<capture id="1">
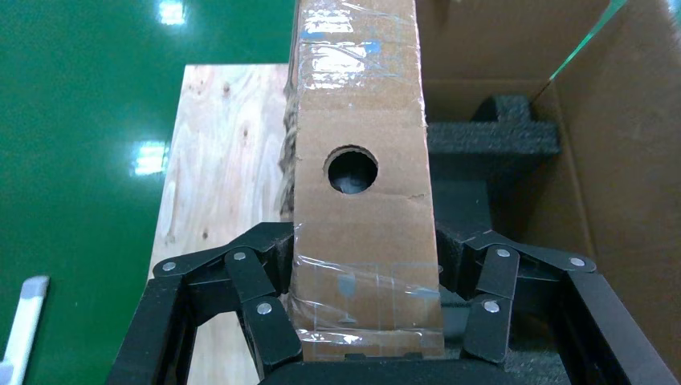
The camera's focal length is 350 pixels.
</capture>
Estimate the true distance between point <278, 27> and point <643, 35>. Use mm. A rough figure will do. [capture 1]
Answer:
421 millimeters
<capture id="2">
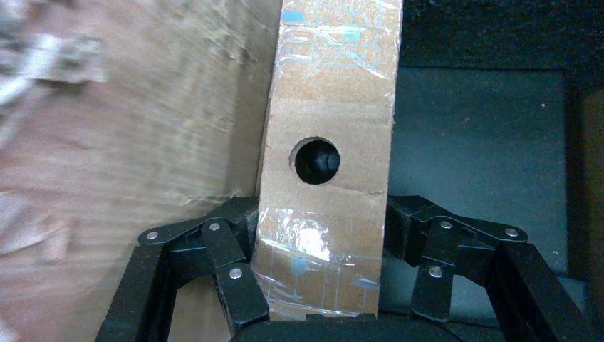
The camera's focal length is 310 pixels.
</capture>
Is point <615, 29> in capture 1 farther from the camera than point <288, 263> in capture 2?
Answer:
Yes
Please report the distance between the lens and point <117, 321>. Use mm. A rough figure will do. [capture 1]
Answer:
418 millimeters
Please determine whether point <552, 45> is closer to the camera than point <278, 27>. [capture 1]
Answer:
Yes
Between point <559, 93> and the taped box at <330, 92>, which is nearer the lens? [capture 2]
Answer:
The taped box at <330, 92>
